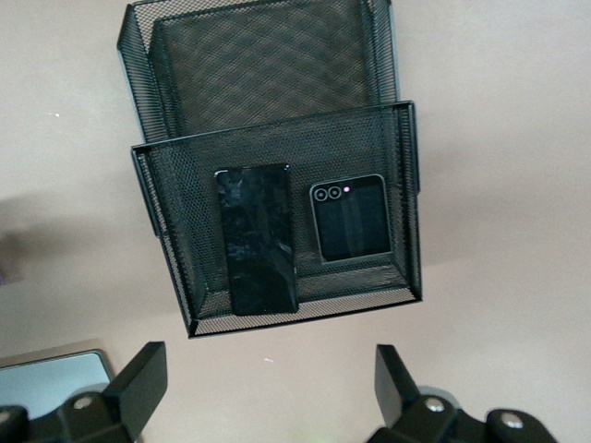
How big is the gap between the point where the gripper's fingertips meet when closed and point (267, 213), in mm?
196

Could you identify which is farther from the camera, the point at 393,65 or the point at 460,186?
the point at 460,186

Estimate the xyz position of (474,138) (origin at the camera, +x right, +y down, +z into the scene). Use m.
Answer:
(0.233, -0.111, 0.468)

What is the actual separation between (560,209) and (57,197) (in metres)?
0.695

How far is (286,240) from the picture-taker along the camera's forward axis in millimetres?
355

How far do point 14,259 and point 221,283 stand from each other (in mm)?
301

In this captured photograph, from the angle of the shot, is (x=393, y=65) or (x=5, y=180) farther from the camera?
(x=5, y=180)

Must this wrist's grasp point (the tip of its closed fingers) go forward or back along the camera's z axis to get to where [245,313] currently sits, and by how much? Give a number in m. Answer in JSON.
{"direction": "forward", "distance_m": 0.212}

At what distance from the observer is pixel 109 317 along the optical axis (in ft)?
1.740

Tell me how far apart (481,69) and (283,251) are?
0.340m

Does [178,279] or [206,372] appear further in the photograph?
[206,372]

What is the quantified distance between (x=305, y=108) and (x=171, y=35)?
0.587ft

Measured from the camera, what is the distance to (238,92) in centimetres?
44.1

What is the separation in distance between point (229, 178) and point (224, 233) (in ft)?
0.178

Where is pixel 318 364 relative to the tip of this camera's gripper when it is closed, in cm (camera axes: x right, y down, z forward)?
(4.3, 16.4, 40.1)

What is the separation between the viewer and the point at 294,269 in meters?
0.364

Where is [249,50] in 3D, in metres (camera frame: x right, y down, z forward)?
(-0.058, -0.208, 0.427)

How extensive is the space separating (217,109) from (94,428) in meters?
0.405

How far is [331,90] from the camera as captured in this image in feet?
1.460

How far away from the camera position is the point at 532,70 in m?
0.446

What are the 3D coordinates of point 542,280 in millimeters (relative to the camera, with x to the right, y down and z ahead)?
(368, 86, 533)

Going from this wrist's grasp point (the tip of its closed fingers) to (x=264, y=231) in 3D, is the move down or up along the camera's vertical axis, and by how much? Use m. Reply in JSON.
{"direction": "up", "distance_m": 0.052}

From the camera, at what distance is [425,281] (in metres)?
0.528

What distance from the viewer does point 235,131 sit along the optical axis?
0.331 metres

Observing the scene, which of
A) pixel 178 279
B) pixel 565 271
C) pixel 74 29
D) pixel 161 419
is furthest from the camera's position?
pixel 161 419

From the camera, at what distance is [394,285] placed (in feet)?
1.293

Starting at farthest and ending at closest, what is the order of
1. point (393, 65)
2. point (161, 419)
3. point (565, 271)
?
1. point (161, 419)
2. point (565, 271)
3. point (393, 65)
